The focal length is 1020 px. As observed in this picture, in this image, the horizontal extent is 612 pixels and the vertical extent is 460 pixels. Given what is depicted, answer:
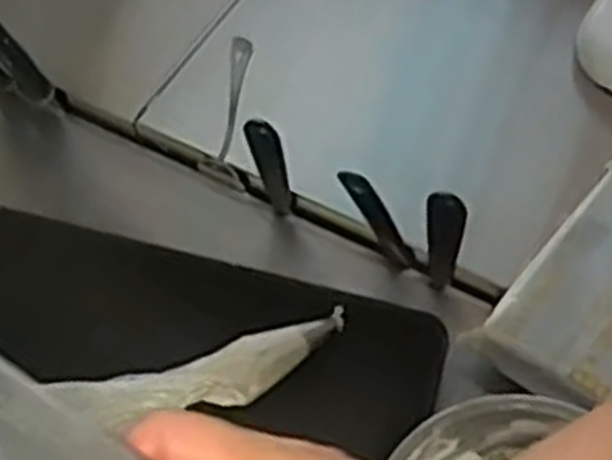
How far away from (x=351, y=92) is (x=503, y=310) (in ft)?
0.897

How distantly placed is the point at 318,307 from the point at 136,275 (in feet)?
0.480

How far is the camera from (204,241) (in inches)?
38.94

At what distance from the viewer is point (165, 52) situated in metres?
1.203

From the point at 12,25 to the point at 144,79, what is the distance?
0.163 metres

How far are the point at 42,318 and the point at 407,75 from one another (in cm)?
37.9

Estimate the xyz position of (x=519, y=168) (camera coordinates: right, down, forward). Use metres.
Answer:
(0.183, -0.053, 0.876)

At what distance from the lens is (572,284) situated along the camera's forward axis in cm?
72.6

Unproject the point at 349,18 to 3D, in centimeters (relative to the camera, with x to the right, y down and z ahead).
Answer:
(3.9, -19.2, 92.2)

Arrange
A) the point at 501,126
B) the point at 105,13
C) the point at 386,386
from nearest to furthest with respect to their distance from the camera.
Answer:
the point at 386,386 → the point at 501,126 → the point at 105,13

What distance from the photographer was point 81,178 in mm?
976

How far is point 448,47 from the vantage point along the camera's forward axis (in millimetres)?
909

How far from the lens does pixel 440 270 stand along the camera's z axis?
77.1cm

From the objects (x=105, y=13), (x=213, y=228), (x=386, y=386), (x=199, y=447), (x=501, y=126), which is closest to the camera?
(x=199, y=447)

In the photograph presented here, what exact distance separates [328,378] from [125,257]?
0.186 m

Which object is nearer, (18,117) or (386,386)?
(386,386)

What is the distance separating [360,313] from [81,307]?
0.212 m

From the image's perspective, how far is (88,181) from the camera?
3.208 feet

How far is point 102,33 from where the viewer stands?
3.898 ft

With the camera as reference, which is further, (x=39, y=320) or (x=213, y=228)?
(x=213, y=228)

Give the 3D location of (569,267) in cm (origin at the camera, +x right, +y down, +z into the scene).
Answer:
(18.9, 2.7, 73.4)

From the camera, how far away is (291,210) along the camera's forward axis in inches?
32.91

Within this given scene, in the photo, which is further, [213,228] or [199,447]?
[213,228]
